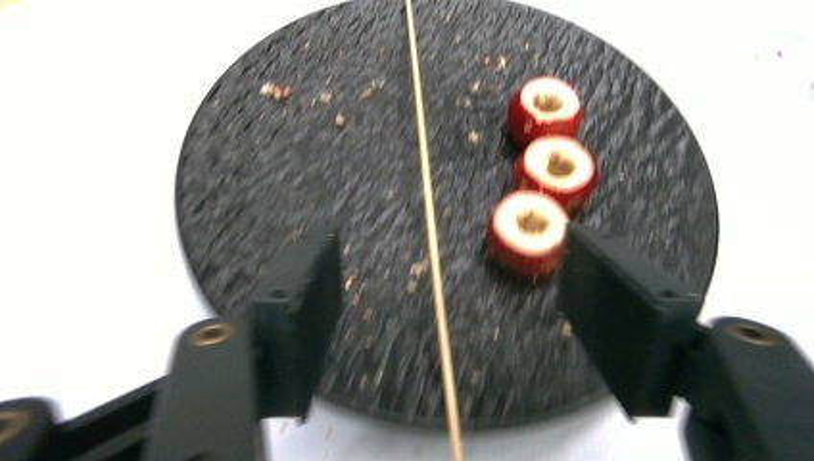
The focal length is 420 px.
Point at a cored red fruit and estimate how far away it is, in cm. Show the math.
Location: (544, 114)
Endpoints: (507, 118), (578, 101)
Apparent size = √((578 − 507)² + (118 − 101)²) = 73 px
Physical size ≈ 2.9 cm
Depth = focal length × physical size / apparent size = 420 × 2.9 / 73 = 16.7 cm
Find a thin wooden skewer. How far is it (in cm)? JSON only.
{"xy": [454, 421], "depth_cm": 11.7}
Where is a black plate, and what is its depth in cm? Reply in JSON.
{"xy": [281, 171], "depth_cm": 16.8}
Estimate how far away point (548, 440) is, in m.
0.14
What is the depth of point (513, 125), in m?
0.18
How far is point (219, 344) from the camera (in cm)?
6.3
